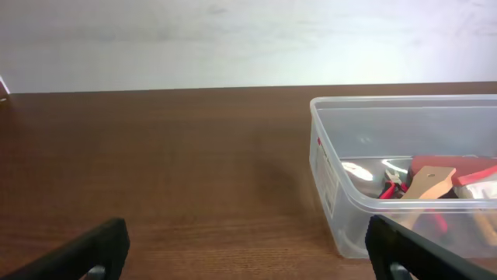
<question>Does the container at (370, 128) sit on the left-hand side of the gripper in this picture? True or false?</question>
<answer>False.</answer>
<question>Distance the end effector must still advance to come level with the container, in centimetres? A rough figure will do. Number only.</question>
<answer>26</answer>
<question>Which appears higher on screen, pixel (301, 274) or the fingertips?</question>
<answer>The fingertips.</answer>
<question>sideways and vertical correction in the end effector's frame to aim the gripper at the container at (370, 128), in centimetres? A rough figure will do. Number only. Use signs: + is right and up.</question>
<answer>(17, -7)</answer>
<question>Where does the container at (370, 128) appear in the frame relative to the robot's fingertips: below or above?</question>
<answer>Above.</answer>
